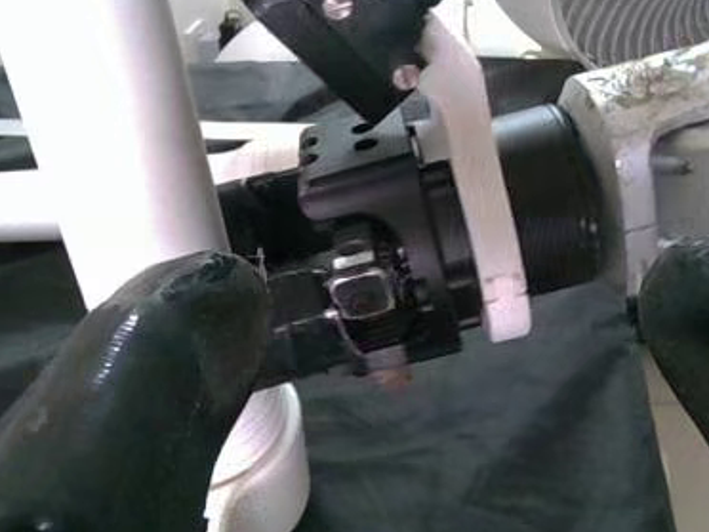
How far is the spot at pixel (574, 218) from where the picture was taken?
About 18.3 cm

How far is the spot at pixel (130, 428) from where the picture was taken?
About 6.8 cm

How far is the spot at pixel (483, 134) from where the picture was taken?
About 16.7 cm

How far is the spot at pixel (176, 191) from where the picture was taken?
About 19.2 cm

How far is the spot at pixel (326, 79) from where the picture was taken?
About 17.1 cm

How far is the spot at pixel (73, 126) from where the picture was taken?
About 18.7 cm

